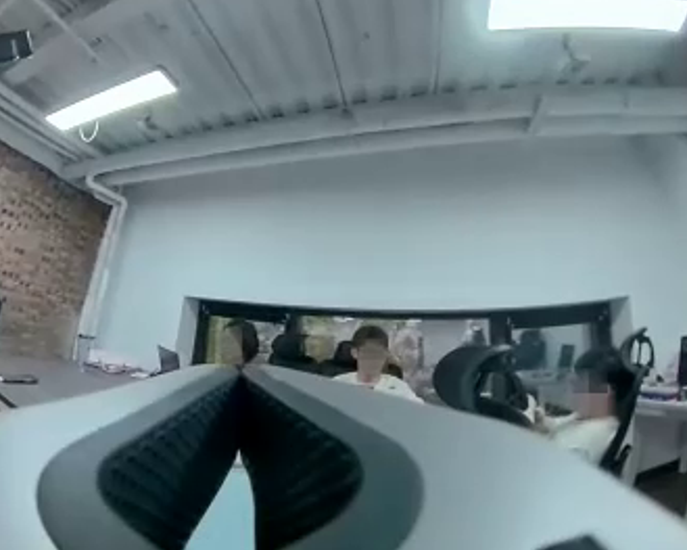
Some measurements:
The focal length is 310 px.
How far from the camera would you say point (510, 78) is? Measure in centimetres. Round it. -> 204
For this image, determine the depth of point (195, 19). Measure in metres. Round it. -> 1.32
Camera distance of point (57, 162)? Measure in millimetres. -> 1927
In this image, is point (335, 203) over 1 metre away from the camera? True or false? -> True.
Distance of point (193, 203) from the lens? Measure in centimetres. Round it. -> 262
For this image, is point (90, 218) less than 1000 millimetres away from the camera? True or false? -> False.
